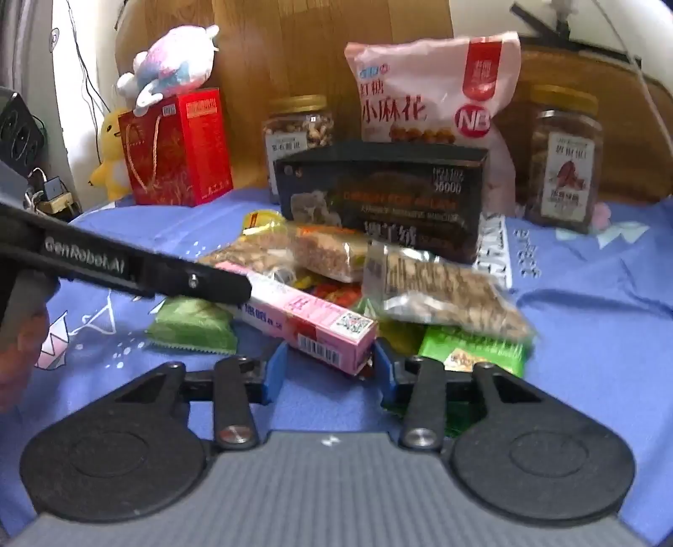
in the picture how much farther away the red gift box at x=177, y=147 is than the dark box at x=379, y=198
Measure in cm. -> 18.1
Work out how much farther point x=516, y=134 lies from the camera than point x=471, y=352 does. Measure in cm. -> 19.2
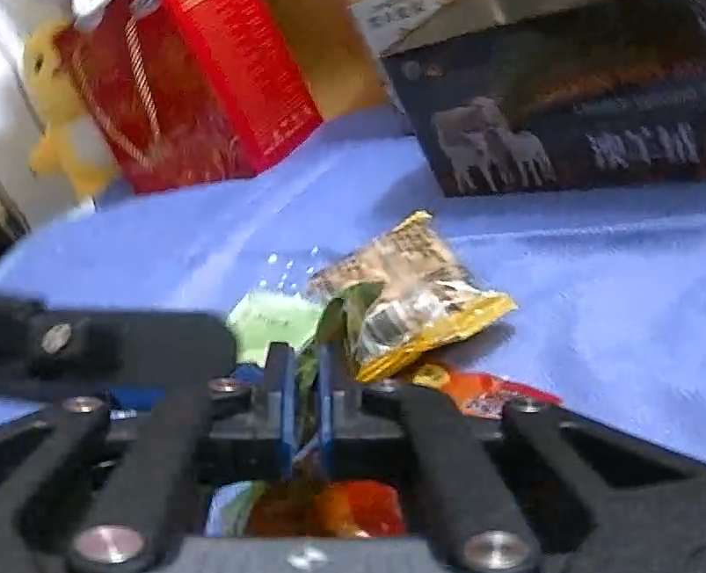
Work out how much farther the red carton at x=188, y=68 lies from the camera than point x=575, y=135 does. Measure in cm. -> 23.4
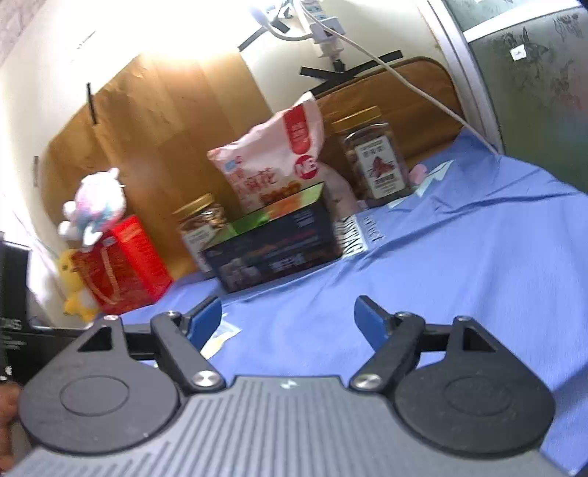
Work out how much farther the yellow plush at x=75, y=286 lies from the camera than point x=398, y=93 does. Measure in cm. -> 11.2
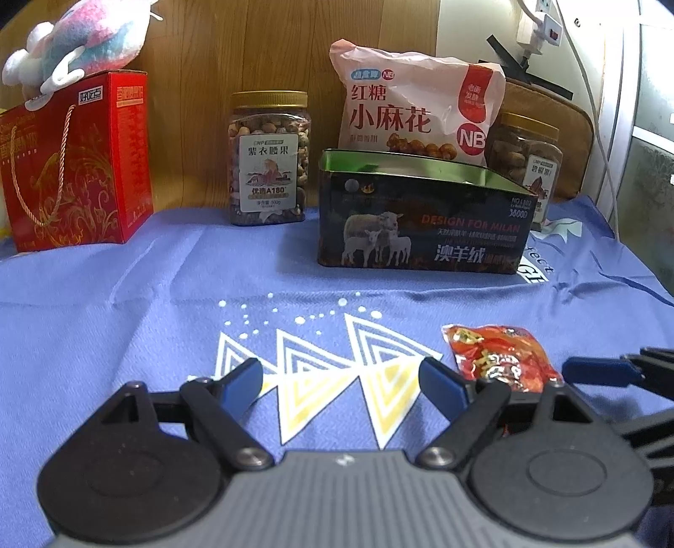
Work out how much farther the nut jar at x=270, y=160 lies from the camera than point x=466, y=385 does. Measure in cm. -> 21.1
